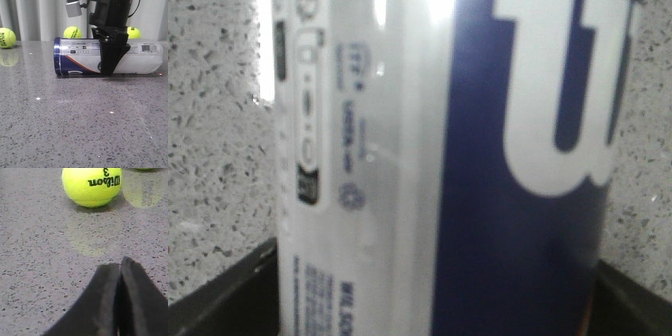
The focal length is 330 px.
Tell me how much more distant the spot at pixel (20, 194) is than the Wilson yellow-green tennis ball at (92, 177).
9.1 cm
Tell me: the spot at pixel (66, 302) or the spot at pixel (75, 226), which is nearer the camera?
The spot at pixel (66, 302)
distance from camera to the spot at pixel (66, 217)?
36.4 cm
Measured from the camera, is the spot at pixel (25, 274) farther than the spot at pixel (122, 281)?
Yes
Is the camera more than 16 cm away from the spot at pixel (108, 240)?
Yes
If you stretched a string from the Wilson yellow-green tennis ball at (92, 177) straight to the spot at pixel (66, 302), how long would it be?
15.1 cm
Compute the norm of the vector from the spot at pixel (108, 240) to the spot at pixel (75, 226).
4.7 cm
